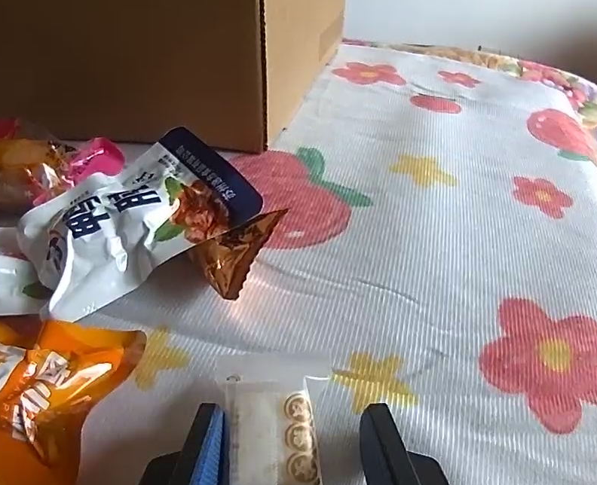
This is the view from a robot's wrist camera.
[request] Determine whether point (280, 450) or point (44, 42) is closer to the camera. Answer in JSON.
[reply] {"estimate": "point (280, 450)"}
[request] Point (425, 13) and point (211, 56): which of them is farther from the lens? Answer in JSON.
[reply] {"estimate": "point (425, 13)"}
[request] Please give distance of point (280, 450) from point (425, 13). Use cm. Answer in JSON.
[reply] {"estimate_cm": 199.1}
